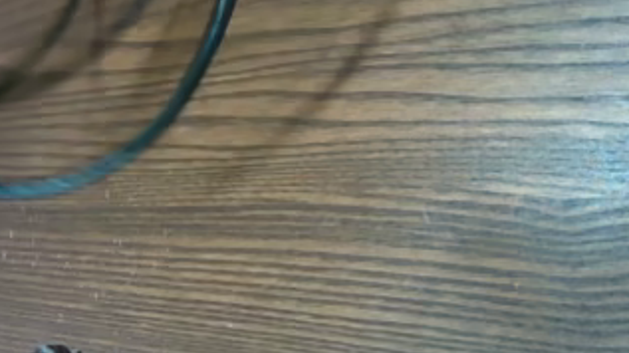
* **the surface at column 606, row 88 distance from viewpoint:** 17.2 centimetres.
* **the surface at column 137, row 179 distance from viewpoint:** 27.3 centimetres.
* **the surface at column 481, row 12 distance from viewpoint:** 19.2 centimetres.
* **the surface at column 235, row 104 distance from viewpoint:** 24.5 centimetres.
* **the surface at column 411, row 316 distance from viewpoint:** 20.7 centimetres.
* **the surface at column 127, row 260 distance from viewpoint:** 27.6 centimetres.
